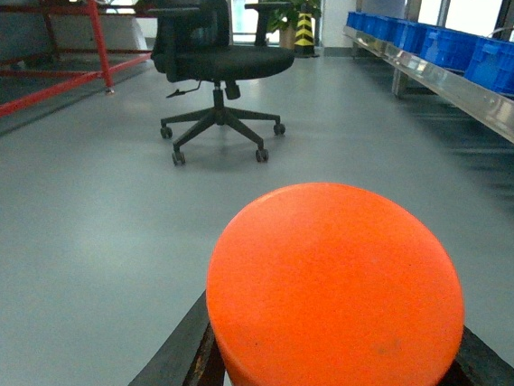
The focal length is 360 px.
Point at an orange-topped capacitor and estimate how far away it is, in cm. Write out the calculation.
Position in the image: (335, 295)
Opposite edges: (207, 301), (463, 301)
Apparent size = 463 - 207 = 256 px
Physical size ≈ 4.5 cm
Depth = focal length × physical size / apparent size = 360 × 4.5 / 256 = 6.3 cm
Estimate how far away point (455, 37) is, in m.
1.548
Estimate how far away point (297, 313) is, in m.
0.061
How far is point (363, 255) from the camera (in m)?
0.065
